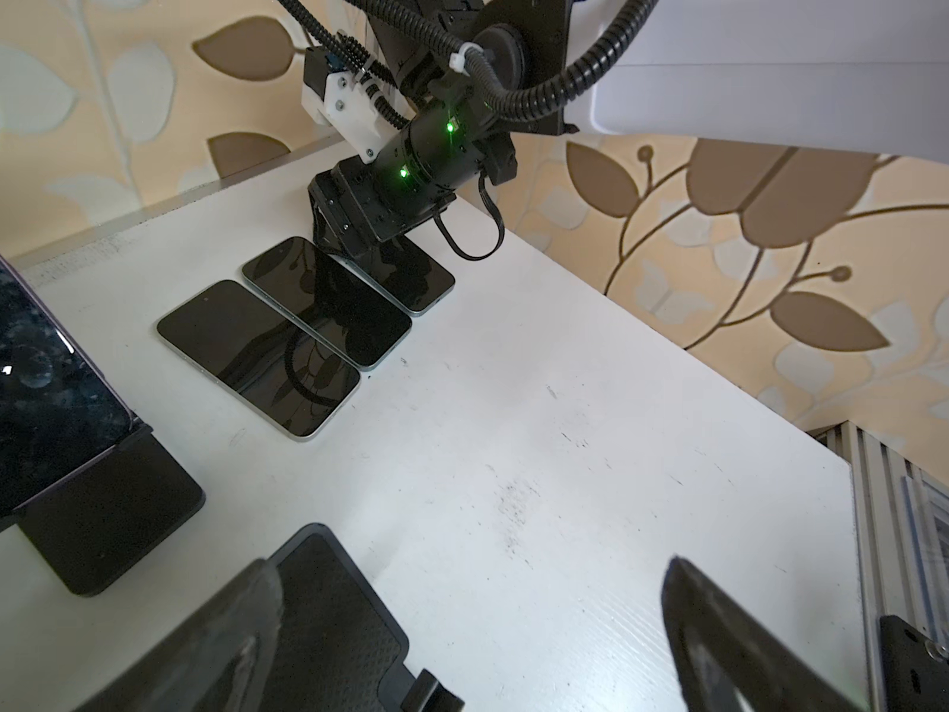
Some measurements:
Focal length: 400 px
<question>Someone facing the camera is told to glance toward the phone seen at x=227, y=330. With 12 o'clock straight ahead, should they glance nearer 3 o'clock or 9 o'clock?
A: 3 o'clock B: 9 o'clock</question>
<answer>A: 3 o'clock</answer>
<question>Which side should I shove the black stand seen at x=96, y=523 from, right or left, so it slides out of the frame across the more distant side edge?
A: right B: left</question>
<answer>B: left</answer>
